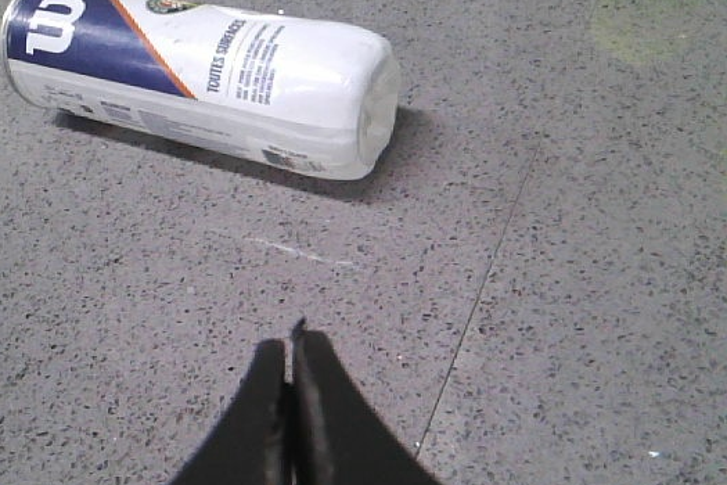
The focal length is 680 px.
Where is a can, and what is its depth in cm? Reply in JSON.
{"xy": [295, 94], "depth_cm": 30.2}
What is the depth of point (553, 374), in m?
0.260
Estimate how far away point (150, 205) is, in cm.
35.5
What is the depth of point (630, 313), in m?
0.273
